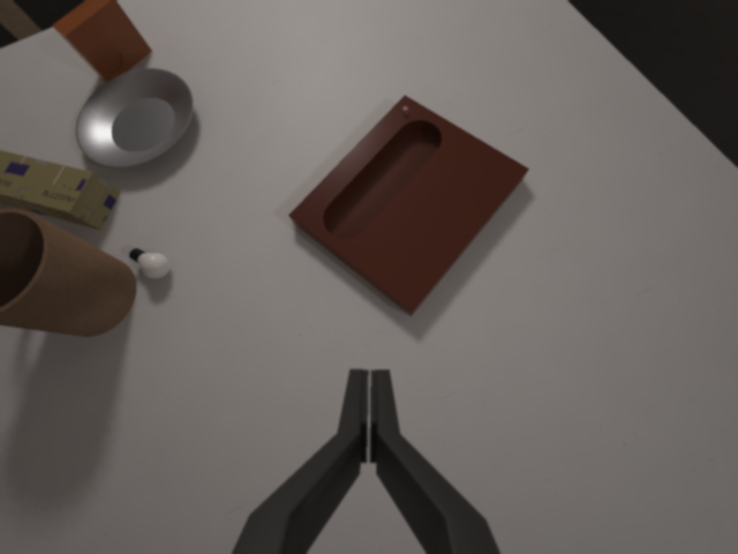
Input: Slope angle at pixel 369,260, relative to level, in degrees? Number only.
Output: 0
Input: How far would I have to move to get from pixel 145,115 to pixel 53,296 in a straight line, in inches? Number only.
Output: 11.0
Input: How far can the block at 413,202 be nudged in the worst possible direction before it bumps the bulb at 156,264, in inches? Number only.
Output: 5.5
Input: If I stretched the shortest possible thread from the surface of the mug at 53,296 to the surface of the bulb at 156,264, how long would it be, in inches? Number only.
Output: 0.4
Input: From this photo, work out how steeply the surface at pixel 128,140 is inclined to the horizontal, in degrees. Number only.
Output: 0
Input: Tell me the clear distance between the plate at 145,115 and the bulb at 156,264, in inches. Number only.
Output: 4.2
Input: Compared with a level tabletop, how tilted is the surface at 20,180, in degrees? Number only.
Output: 0
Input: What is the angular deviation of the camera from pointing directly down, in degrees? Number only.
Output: 19
